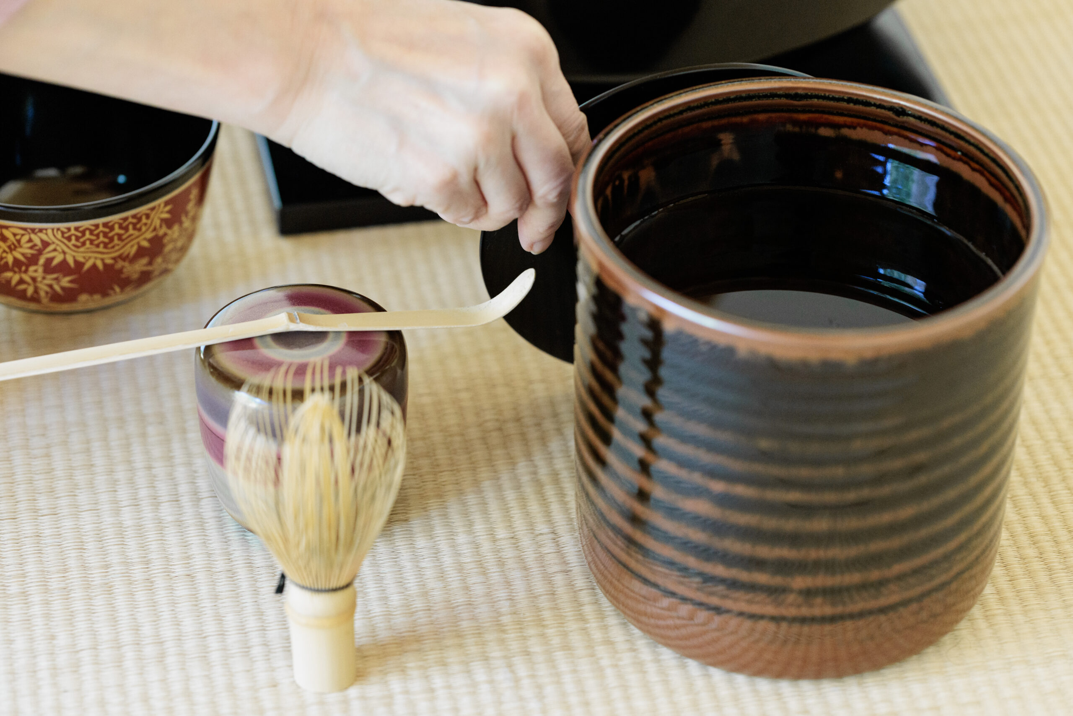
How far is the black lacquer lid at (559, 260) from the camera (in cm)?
102.9
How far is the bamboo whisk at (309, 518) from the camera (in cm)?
93.5
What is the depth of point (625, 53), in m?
1.178
